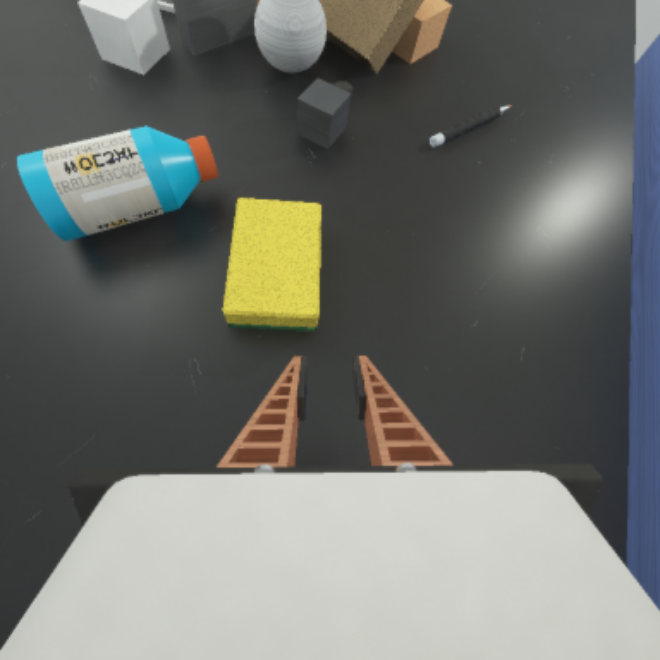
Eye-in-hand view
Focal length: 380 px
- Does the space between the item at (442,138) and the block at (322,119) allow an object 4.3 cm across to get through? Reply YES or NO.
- YES.
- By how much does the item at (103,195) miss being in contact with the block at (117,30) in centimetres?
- About 12.6 cm.
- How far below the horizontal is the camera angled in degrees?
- About 66 deg.
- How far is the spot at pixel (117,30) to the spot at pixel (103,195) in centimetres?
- About 19.4 cm.
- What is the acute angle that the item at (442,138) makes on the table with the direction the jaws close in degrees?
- About 34 deg.
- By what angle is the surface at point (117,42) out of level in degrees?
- About 90 deg.
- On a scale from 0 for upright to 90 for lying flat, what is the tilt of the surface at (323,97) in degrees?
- About 90 deg.
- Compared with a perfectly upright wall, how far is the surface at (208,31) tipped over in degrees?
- About 0 deg.
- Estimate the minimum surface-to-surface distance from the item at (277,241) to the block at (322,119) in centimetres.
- About 8.4 cm.
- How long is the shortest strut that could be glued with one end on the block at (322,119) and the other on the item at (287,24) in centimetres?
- About 3.7 cm.
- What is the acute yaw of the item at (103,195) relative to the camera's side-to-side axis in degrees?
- About 26 deg.
